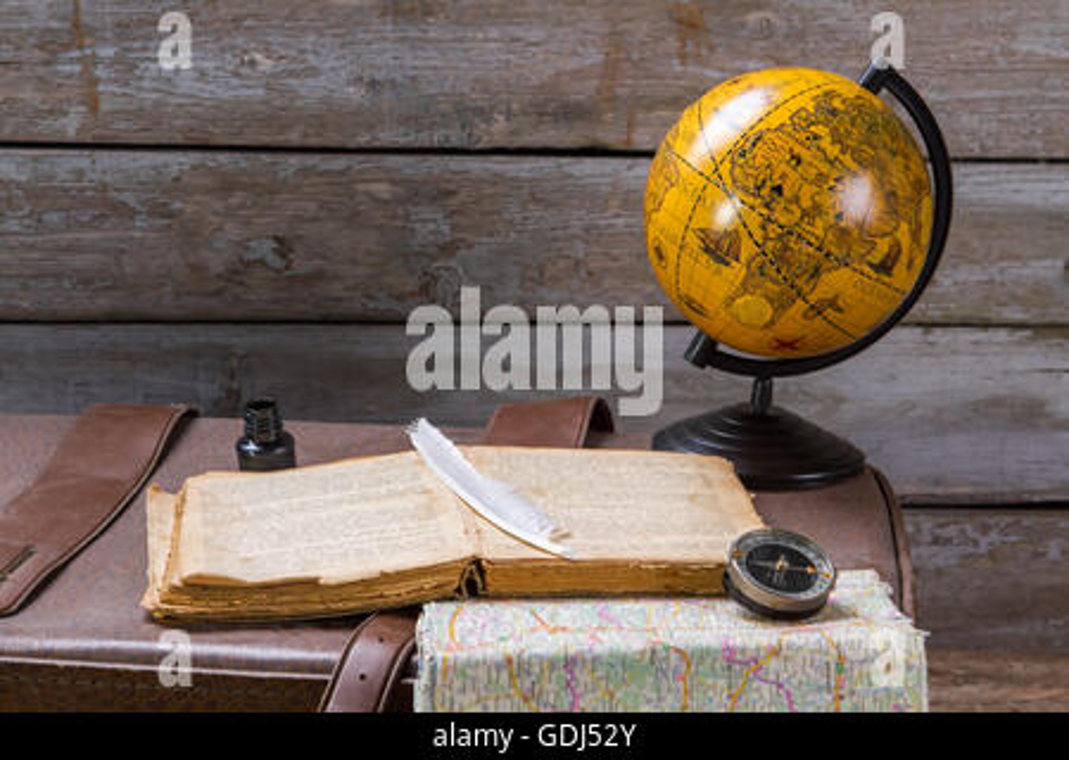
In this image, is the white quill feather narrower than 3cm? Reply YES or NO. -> YES
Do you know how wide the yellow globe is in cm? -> 13.7cm
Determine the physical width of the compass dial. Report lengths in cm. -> 4.5cm
